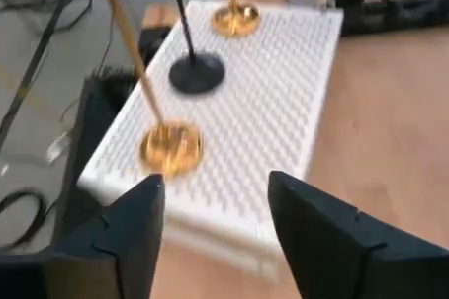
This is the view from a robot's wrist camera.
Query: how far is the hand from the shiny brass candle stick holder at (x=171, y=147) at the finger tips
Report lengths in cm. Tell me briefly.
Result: My estimate: 21.0 cm.
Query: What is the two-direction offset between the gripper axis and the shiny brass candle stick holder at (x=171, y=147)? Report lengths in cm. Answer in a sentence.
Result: Move 2.3 cm to the left and 7.2 cm down.
